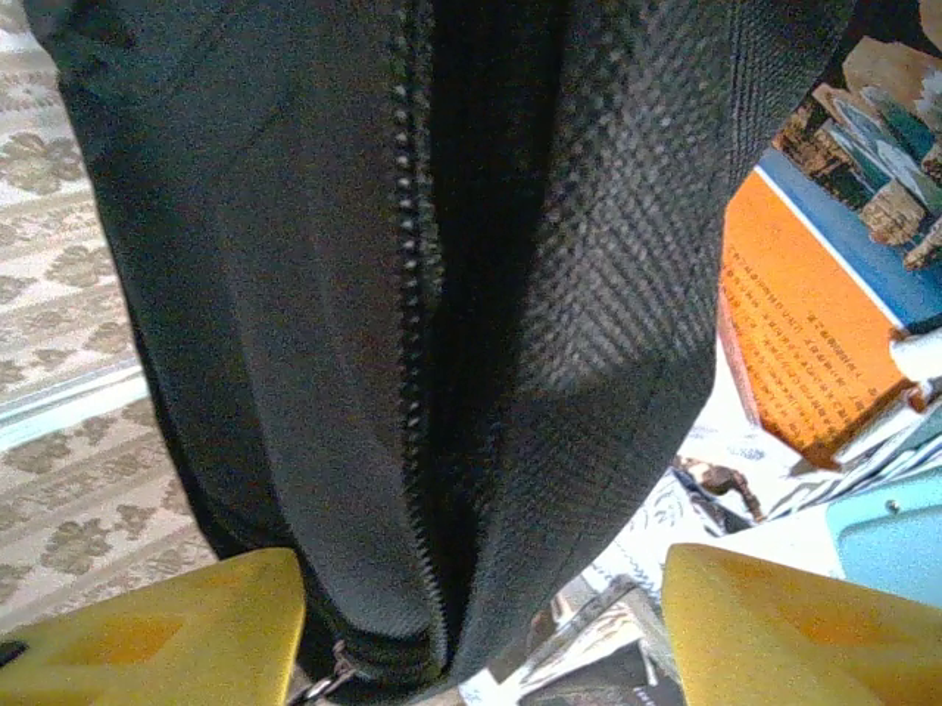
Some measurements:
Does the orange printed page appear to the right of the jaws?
yes
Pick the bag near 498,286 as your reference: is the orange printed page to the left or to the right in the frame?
right
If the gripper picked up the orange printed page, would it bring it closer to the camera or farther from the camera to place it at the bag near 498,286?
closer
